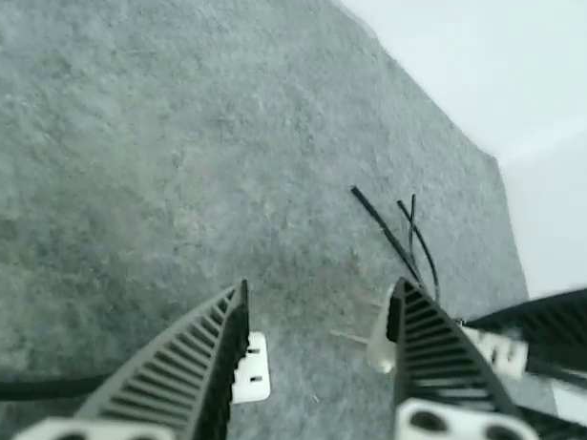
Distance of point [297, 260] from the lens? Around 10.7 inches.
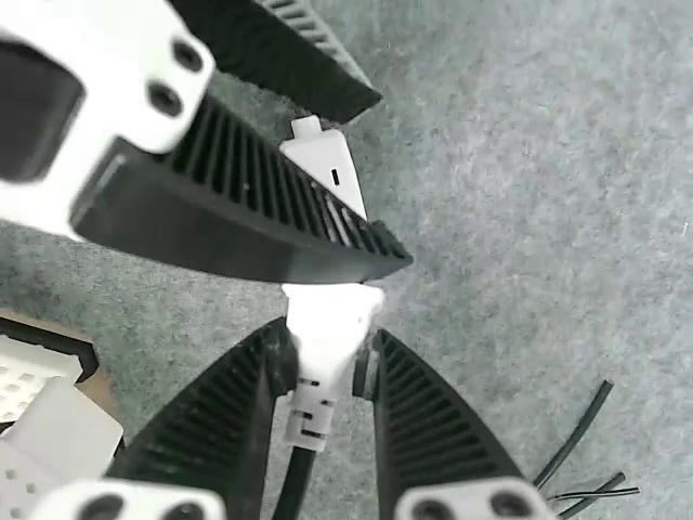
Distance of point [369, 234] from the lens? Around 4.0 inches.
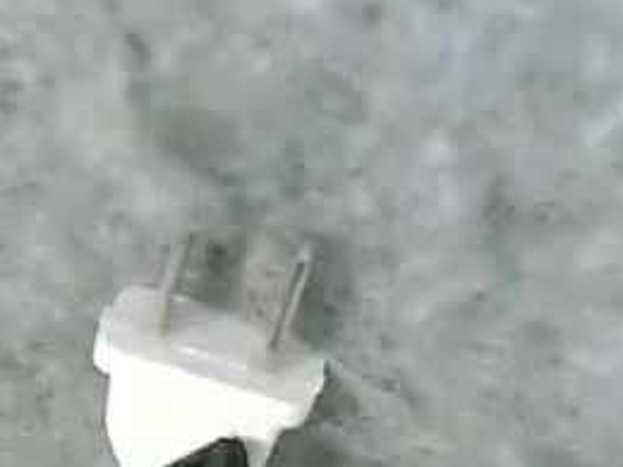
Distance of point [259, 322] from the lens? Around 4.7 inches.
